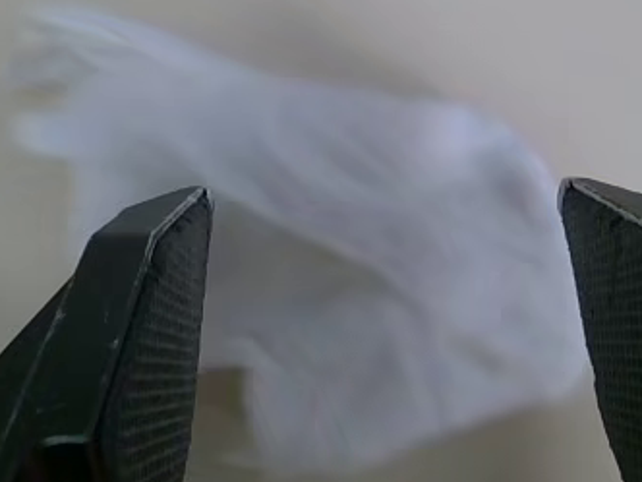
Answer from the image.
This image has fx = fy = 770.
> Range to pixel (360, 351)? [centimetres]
Somewhere near 11.0 cm.
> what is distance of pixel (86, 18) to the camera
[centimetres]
About 13.3 cm.
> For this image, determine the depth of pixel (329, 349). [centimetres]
The camera is 10.9 cm from pixel (329, 349).
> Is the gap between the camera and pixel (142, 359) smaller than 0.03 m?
nope
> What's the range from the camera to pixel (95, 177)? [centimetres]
Roughly 11.7 cm.
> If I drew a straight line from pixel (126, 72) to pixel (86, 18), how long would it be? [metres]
Straight line: 0.015 m.
